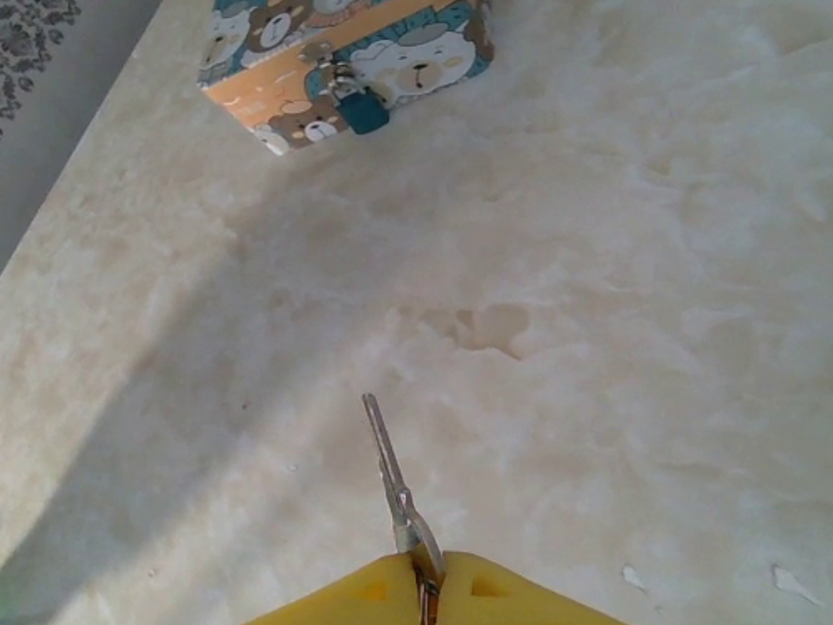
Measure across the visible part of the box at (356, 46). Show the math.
Actual size ≈ 18.2 cm
Endpoints: (208, 46), (492, 46)
Apparent size = 492 - 208 = 284 px
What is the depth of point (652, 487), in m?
0.26
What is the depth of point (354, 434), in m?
0.34
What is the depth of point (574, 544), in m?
0.26
